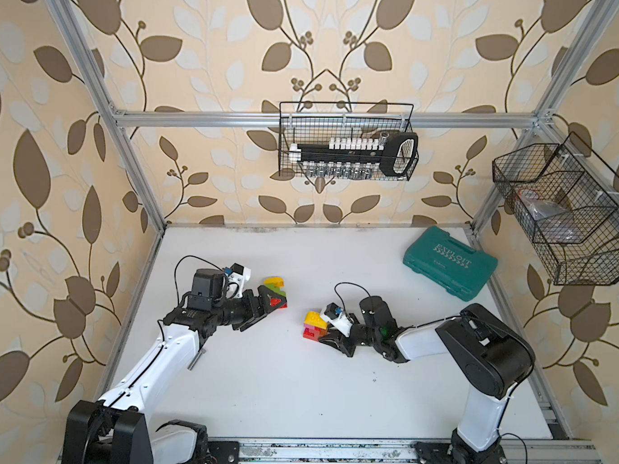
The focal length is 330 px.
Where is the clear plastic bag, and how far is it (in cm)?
(537, 208), 73.9 cm
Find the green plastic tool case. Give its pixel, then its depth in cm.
(461, 270), 105.0 cm
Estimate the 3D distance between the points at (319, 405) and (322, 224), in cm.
65.4
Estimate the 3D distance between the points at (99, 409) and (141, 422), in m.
0.061
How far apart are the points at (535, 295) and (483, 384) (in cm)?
63.3
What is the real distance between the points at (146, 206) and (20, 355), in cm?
63.6
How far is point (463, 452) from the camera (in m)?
0.655
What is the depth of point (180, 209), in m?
1.213
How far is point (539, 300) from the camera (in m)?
0.959
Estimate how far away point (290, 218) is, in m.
1.251
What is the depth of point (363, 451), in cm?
77.2
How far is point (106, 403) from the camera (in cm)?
43.4
